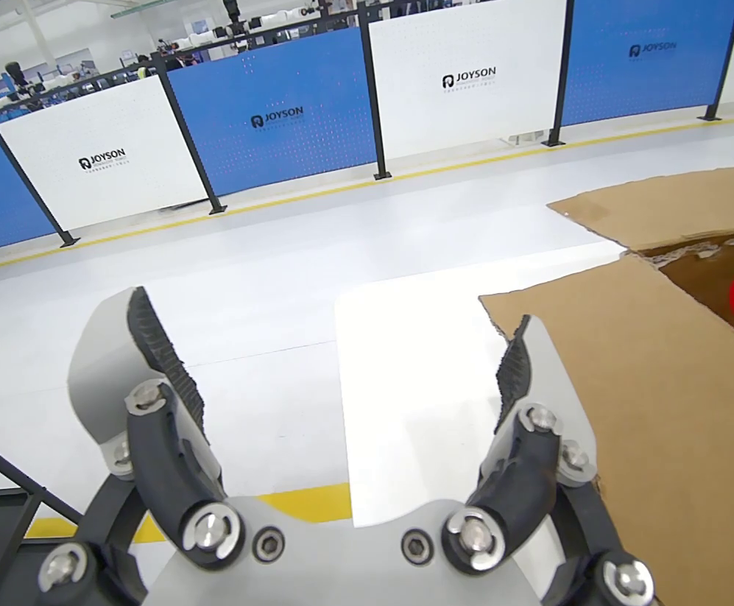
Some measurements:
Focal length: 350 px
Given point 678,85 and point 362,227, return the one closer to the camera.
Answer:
point 362,227
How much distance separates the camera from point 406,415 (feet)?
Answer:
1.2
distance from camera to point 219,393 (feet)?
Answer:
4.3
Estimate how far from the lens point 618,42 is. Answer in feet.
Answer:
8.3
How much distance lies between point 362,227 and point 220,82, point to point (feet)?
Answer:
4.8
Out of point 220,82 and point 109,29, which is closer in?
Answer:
point 220,82
